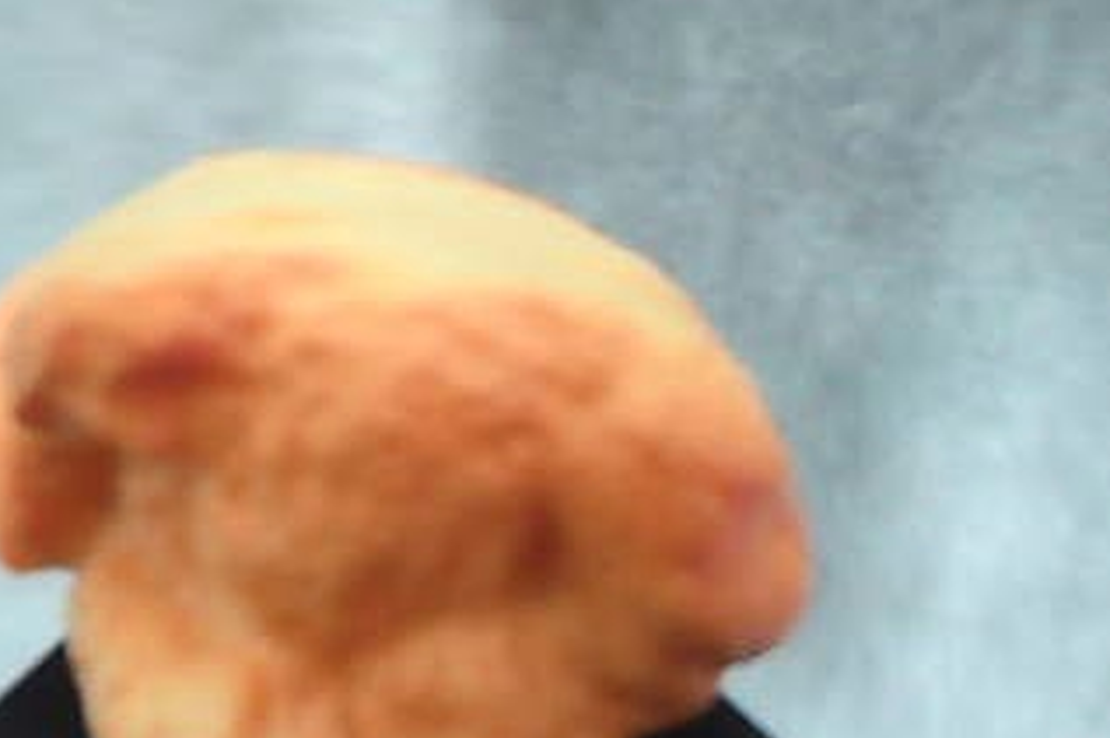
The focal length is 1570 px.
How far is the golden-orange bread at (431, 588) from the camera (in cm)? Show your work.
Physical span ≈ 4.0 cm
Edge pixels: (90, 728), (784, 445)
Span in pixels = sqrt((784 - 90)^2 + (728 - 445)^2) = 749 px
Distance from the camera = focal length * physical span / span in pixels = 1570 * 4.0 / 749 = 8.4 cm
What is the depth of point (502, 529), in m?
0.080
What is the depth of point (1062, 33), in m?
0.160
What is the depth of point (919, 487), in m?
0.172
